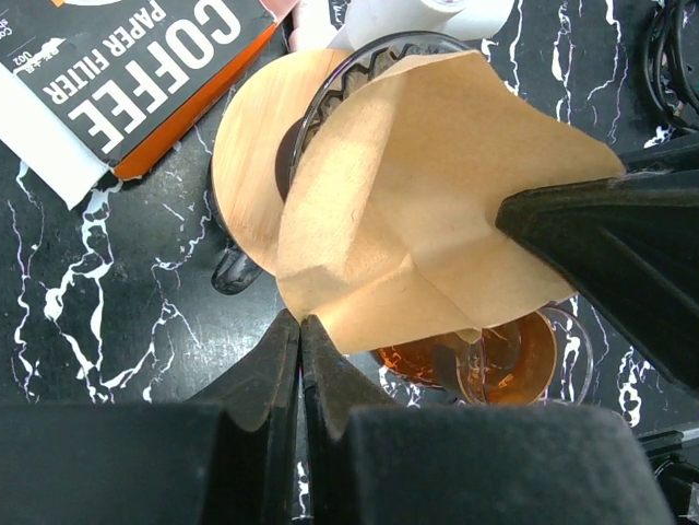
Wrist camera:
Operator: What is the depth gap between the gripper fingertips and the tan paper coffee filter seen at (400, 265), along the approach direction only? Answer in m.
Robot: 0.019 meters.
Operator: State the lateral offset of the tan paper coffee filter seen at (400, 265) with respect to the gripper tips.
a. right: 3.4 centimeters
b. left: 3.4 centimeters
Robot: a.
